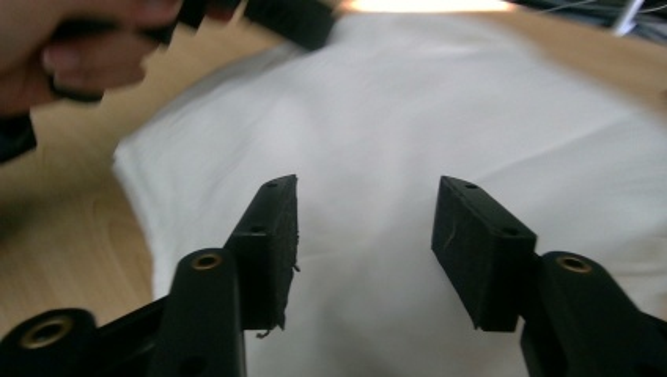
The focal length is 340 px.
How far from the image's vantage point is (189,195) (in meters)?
0.24

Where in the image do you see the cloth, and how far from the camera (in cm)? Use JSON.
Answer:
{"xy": [441, 102], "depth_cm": 28.9}

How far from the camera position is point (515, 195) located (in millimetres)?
220

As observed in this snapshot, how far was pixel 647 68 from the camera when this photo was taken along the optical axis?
317mm

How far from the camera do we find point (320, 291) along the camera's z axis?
0.606 feet

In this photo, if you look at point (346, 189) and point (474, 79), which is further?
point (474, 79)

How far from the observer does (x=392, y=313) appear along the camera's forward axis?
17.4 centimetres

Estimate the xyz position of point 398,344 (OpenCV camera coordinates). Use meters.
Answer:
(0.032, 0.076, 0.166)

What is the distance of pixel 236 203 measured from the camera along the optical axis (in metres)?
0.23

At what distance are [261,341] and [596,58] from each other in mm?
393

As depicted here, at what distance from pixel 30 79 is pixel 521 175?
28.7 cm

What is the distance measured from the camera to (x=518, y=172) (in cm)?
23.5

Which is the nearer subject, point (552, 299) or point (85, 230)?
point (552, 299)

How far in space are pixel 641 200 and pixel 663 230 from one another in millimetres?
23

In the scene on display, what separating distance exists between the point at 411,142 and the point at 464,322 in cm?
13.5

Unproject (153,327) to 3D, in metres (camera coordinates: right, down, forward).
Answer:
(-0.035, 0.027, 0.065)

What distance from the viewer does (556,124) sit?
26.6cm

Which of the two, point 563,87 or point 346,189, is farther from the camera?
point 563,87
